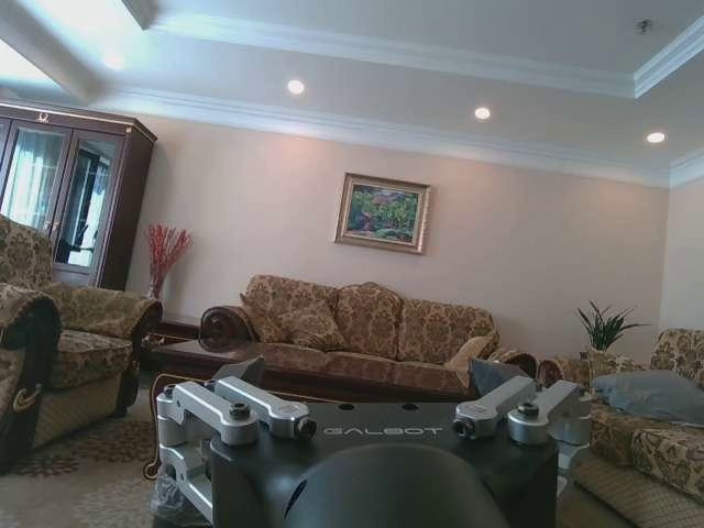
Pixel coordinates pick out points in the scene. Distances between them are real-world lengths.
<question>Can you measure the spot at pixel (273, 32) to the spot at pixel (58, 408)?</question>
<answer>265.1 centimeters</answer>
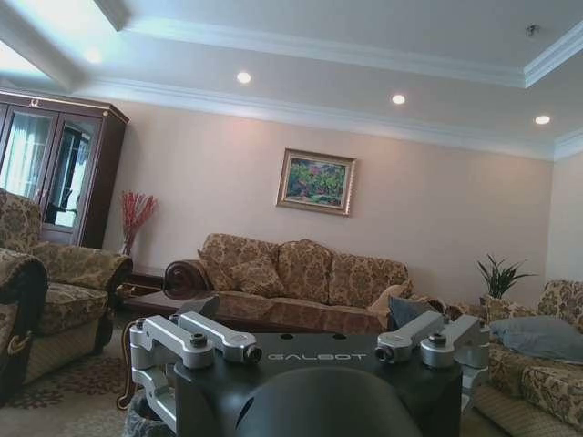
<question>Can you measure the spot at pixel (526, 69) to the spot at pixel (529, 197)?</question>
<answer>155.6 centimeters</answer>
